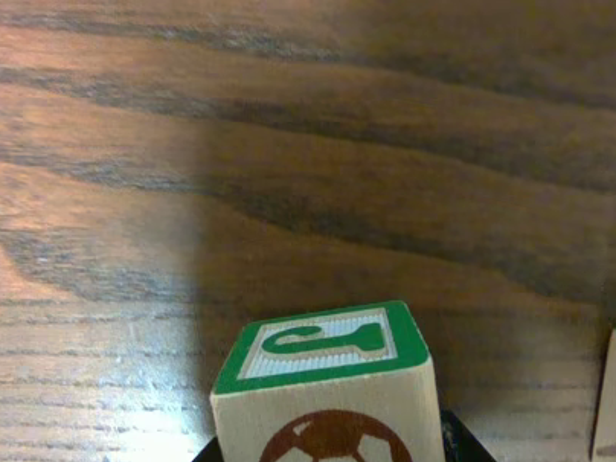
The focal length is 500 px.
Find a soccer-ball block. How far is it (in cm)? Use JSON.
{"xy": [325, 403], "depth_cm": 6.6}
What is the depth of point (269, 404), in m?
0.066
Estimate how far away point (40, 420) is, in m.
0.099
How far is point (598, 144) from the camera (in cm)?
8.5
